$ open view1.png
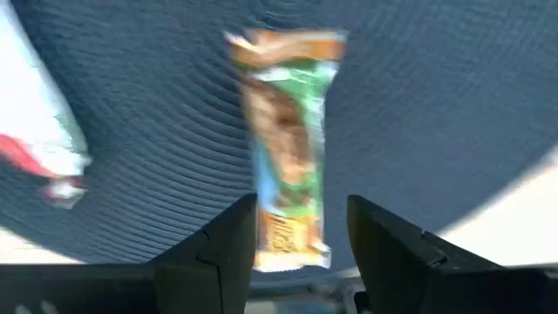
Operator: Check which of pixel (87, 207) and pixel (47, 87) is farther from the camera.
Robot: pixel (87, 207)
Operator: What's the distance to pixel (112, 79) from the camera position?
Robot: about 125 mm
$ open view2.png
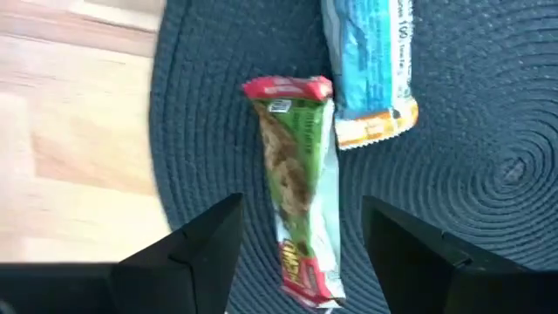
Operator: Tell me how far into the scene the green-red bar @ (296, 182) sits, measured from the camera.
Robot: about 132 mm
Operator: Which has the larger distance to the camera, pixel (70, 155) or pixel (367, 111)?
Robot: pixel (70, 155)
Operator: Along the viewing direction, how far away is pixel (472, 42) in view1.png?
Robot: about 138 mm
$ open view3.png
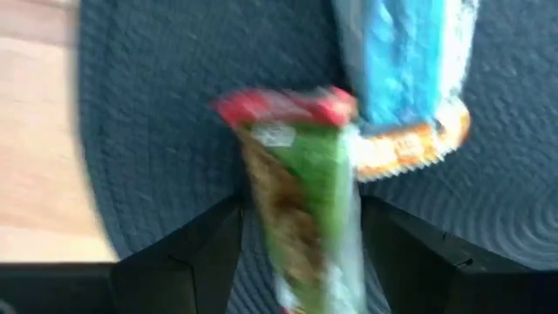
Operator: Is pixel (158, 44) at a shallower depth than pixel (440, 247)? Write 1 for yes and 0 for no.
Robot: 0
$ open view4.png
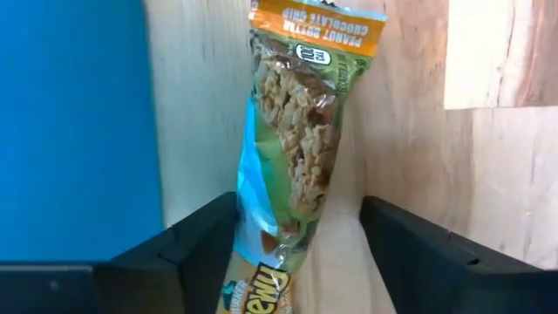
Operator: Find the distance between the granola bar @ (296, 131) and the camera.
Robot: about 75 mm
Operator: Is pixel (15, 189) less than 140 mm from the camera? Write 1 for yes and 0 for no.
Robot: 1
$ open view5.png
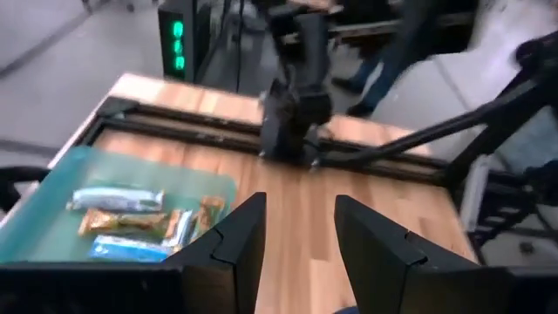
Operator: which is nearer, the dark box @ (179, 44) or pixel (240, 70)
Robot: the dark box @ (179, 44)
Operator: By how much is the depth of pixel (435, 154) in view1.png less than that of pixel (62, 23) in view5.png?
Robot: 1925 mm
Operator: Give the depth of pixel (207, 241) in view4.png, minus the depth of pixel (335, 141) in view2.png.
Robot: -62 mm
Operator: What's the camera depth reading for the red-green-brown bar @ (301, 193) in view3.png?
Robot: about 84 mm
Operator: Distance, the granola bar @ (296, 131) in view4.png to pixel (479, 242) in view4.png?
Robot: about 82 mm
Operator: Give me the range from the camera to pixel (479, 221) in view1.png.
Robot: about 213 mm
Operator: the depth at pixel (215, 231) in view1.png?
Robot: about 71 mm
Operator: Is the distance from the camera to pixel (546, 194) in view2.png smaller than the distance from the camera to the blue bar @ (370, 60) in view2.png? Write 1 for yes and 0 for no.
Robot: 0
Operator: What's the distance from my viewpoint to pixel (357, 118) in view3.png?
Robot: about 84 mm
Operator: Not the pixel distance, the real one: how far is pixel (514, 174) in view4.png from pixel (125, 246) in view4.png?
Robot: about 140 mm
